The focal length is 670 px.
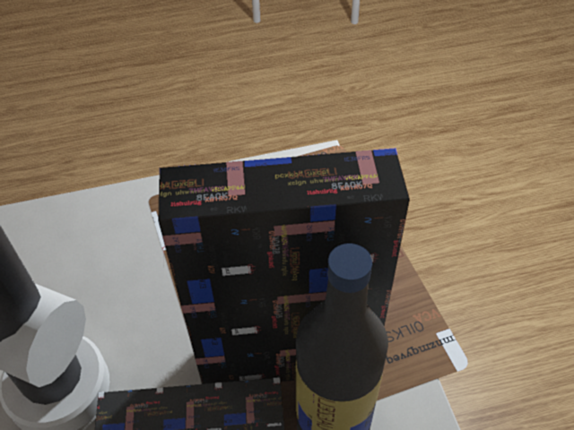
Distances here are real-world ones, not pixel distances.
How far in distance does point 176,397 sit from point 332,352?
0.233 m

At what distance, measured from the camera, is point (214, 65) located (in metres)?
2.456

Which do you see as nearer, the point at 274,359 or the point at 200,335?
the point at 200,335

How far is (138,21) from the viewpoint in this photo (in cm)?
263.2

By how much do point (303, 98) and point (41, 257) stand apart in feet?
5.289

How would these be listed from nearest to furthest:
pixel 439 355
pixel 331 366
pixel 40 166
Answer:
1. pixel 331 366
2. pixel 439 355
3. pixel 40 166

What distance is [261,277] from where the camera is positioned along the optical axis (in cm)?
56.6

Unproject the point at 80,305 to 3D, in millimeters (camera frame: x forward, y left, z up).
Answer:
(625, 192, -85)

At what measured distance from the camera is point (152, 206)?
88.7 cm

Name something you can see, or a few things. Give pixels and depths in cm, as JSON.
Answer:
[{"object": "bottle", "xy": [341, 349], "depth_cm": 51.6}, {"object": "box", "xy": [273, 249], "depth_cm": 53.6}]

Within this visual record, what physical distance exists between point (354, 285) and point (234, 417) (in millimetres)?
275

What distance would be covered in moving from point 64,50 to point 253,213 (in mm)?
2268

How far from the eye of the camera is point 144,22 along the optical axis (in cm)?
262.4

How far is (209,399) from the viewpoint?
679mm

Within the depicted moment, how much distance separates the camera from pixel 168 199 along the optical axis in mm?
506

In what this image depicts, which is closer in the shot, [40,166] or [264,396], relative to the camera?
[264,396]

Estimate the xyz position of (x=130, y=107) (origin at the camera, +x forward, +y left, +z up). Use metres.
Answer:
(2.325, 0.541, 0.374)

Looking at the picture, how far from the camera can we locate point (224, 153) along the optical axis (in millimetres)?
2180
